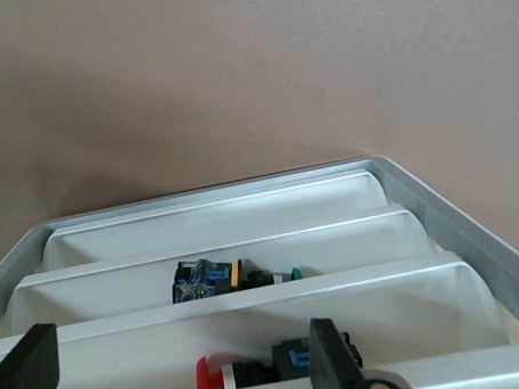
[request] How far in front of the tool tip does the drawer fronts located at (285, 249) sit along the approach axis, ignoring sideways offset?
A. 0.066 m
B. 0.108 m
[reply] B.
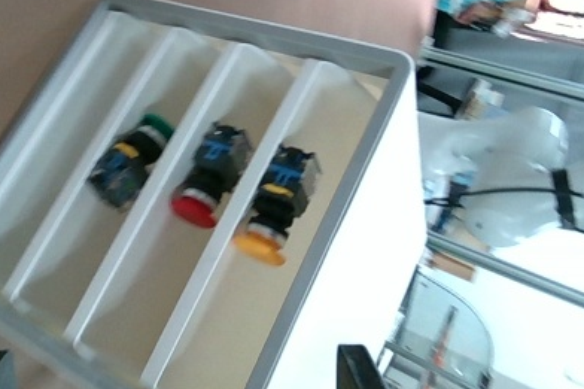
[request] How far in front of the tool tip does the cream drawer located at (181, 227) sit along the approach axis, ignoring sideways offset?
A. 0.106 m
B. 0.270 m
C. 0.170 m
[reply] B.
